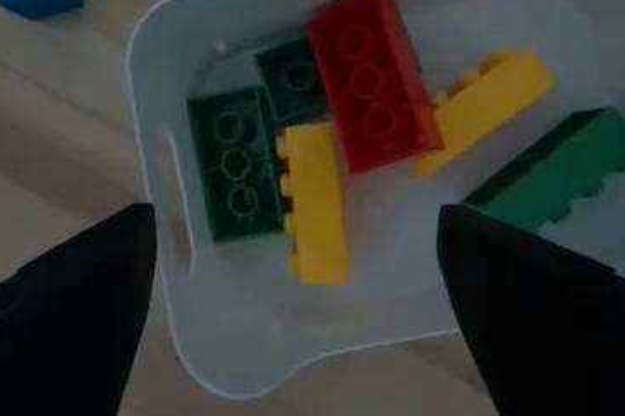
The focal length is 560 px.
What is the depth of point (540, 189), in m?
0.213
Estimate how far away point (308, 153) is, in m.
0.224
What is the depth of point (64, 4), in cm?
26.9
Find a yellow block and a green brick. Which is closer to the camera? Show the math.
Yellow block: at (505, 85), depth ≈ 21.7 cm
Green brick: at (230, 117), depth ≈ 24.4 cm
Depths: 21.7 < 24.4
Closer to the camera: yellow block
